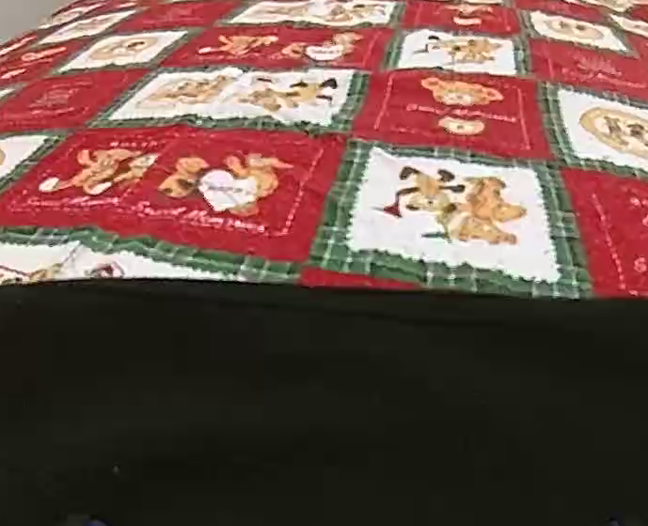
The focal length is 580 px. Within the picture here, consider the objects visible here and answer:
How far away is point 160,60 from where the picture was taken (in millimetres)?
384

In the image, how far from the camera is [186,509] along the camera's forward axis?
103 mm

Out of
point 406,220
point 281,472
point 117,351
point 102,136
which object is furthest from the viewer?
point 102,136

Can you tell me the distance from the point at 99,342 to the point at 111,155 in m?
0.158

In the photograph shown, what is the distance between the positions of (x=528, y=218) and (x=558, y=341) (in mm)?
85

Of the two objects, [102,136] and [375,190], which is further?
[102,136]

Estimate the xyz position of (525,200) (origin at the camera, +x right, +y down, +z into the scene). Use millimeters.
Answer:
(79, -26, 218)

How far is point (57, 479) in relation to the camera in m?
0.107

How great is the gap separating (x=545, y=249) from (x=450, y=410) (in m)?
0.096

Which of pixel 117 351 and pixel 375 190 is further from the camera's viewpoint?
pixel 375 190

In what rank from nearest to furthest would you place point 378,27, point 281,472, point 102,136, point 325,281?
point 281,472
point 325,281
point 102,136
point 378,27

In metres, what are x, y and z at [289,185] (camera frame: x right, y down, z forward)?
(-0.014, -0.031, 0.229)

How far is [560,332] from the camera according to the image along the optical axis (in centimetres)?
13.5

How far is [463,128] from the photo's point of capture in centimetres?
27.0

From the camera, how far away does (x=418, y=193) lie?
222 mm

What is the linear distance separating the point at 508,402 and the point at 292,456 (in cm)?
4.9

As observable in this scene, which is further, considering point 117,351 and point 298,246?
point 298,246

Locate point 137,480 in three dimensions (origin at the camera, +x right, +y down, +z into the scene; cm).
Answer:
(-3.9, 4.3, 10.7)

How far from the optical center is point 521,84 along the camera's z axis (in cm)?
31.6

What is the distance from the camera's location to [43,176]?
0.254 m

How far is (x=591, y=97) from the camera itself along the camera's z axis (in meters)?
0.305

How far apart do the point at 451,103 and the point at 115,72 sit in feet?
0.756

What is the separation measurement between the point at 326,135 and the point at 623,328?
0.556ft
